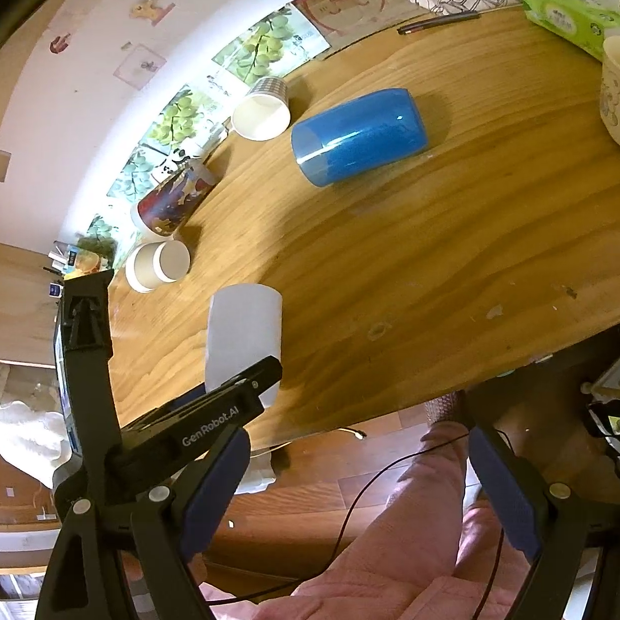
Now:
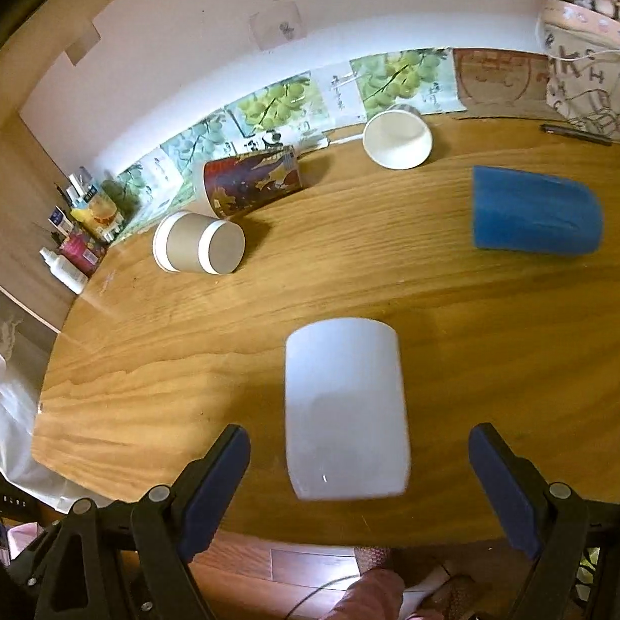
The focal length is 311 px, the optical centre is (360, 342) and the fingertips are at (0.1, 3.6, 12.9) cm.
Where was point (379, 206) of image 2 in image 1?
[265, 177]
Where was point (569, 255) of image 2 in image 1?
[405, 156]
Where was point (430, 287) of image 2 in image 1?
[303, 231]
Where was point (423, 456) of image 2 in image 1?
[312, 362]
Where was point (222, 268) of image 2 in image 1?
[178, 274]
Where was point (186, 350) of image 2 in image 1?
[177, 340]
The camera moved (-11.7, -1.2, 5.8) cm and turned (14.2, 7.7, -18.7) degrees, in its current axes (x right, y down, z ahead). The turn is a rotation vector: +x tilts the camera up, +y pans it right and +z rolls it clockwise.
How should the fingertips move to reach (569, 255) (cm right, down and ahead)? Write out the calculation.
Match in image 1: (405, 156)
Lens distortion: too large to triangulate
Depth by eye ≈ 19.1 cm
Right of the camera ≈ 15.9 cm
Down from the camera ≈ -6.7 cm
From the fingertips = (right, down, depth) − fingertips = (15.9, -6.7, 19.1) − (0.1, 3.6, 12.9) = (15.8, -10.3, 6.2) cm
Between the fingers? no
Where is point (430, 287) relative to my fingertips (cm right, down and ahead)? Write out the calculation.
Match in image 1: (303, 231)
Lens distortion: small
With the camera's turn undone = (303, 231) rotated by (-14.2, -7.7, 18.7) degrees = (290, 291)
Disparity in x = 290 − 430 = -140 px
Pixels from centre = 290 − 360 = -70 px
Depth = (focal length × move right − pixels from centre × move ahead) ÷ disparity = (311 × (-11.7) − (-70) × 5.8) ÷ (-140) = (-3638.7 − (-406)) ÷ (-140) = -3232.7 ÷ (-140) = 23.1 cm
Right of the camera ≈ 5.3 cm
Down from the camera ≈ -4.2 cm
From the fingertips = (right, down, depth) − fingertips = (5.3, -4.2, 23.1) − (0.1, 3.6, 12.9) = (5.2, -7.8, 10.2) cm
Between the fingers? no
